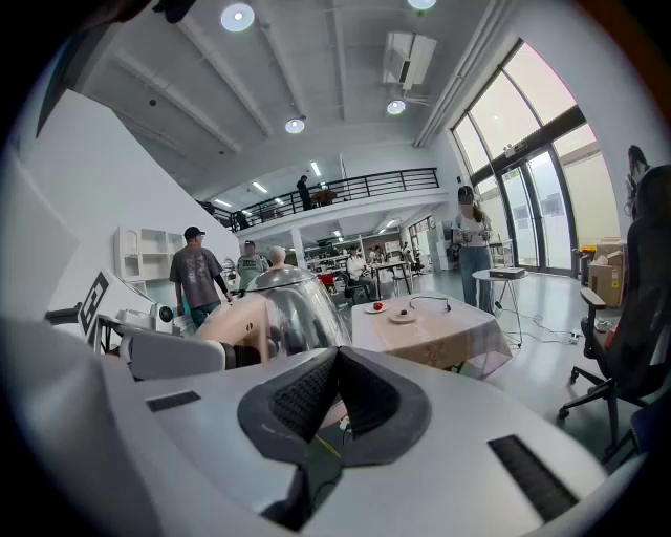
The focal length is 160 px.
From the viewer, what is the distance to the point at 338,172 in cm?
489.8

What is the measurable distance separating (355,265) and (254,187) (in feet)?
15.047

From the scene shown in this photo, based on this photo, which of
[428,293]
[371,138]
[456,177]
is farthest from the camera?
[371,138]

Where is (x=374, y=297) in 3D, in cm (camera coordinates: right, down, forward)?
(77.0, 60.2, 326.1)

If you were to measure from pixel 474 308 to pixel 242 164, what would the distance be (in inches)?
251.36

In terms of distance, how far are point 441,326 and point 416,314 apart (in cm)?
19.3

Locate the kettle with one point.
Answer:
[289, 315]

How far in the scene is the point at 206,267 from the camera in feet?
4.023

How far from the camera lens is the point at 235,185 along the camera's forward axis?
4.434m

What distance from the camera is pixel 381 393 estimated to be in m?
0.066

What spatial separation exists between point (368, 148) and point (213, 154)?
17.109 feet

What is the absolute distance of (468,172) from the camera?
3295 mm

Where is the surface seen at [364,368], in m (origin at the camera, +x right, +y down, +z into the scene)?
(0.014, 0.055, 0.079)

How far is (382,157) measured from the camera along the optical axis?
4579 mm

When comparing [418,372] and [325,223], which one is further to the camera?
[325,223]

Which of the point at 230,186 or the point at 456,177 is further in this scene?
the point at 230,186

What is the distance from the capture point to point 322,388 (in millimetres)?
84

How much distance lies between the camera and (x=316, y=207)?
4.955 meters
